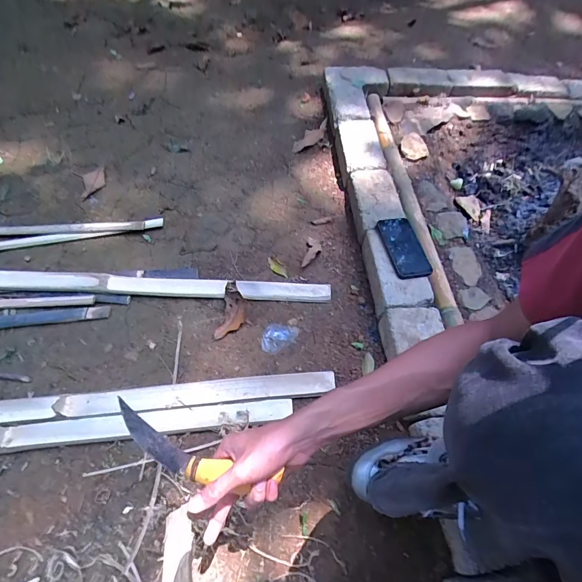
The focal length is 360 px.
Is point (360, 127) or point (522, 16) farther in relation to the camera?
point (522, 16)

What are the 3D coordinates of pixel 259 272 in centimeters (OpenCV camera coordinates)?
(-7.5, -4.3, 85.0)

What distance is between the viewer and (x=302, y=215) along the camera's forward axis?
3.135ft

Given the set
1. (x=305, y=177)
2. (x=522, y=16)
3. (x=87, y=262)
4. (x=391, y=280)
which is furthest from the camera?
(x=522, y=16)

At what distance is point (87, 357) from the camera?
0.71 m

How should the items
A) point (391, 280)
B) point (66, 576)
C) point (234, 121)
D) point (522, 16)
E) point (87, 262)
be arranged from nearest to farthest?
point (66, 576) → point (391, 280) → point (87, 262) → point (234, 121) → point (522, 16)

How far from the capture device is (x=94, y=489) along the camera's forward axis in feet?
1.93

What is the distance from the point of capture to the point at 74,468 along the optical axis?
60.2cm

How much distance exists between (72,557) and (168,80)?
137.9 centimetres

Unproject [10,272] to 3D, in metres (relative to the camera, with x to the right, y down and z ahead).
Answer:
(-0.609, -0.040, 0.786)

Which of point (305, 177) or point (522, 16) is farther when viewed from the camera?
point (522, 16)

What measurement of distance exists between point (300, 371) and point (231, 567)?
1.080 feet

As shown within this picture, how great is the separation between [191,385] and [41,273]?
1.397ft

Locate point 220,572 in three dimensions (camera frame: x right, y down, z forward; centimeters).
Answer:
(-10.3, 40.9, 52.7)

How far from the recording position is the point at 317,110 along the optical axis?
123.7 cm

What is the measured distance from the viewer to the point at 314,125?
47.40 inches

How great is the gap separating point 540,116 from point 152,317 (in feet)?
4.43

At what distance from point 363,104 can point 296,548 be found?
111.4cm

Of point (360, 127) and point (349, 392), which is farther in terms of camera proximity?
point (360, 127)

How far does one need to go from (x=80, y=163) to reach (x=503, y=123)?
4.335 ft

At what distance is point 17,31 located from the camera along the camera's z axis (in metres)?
1.31

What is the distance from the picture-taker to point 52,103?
118.4 cm

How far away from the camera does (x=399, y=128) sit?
1110 millimetres
